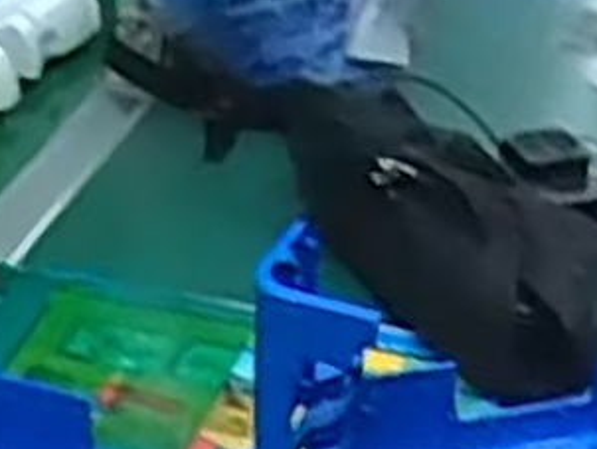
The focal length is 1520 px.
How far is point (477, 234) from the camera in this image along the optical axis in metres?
0.77

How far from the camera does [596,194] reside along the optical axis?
0.87 m

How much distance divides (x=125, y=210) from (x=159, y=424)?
0.911 ft

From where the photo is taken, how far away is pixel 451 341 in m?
0.84

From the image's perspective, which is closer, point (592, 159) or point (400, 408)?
point (400, 408)

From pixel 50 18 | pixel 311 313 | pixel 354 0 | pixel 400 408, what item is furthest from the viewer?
pixel 50 18

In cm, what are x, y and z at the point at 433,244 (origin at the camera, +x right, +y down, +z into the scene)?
(7.1, 1.0, 80.2)

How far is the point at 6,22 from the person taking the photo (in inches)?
39.32

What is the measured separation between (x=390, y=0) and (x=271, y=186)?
0.499ft

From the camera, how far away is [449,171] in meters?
0.79

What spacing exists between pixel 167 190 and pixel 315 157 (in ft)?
0.56

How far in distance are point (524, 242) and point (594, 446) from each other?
109 millimetres

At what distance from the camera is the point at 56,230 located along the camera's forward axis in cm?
98.3

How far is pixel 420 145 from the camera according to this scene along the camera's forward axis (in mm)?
826

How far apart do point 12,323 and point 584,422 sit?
29.6 cm

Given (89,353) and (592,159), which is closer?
(89,353)

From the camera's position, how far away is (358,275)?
850 mm

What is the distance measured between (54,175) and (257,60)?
16.5 centimetres

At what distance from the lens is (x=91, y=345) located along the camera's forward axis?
0.77 m

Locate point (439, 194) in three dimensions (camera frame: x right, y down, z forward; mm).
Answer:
(72, -15, 778)

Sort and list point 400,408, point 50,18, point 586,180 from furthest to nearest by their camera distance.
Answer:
point 50,18, point 586,180, point 400,408

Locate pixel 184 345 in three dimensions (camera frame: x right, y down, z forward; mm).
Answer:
(-57, 61, 771)
